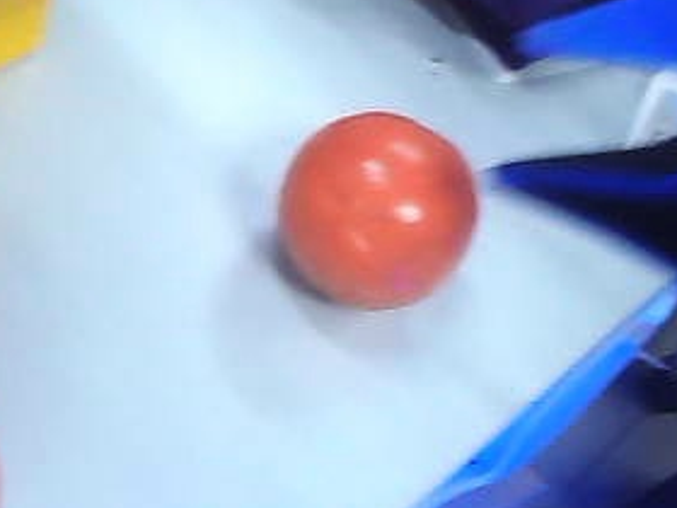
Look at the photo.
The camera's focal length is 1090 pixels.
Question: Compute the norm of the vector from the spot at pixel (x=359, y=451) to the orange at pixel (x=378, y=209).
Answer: Approximately 9.0 centimetres.

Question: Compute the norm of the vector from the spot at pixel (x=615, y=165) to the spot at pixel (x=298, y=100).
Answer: Approximately 19.5 centimetres.

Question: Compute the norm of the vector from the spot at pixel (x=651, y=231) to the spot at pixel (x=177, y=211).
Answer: Approximately 18.6 centimetres.

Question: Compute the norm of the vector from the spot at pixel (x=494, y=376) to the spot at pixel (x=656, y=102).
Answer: Approximately 20.9 centimetres.

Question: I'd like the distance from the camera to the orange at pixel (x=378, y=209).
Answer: Approximately 40.0 centimetres.

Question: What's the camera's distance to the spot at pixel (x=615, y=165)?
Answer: Approximately 34.6 centimetres.

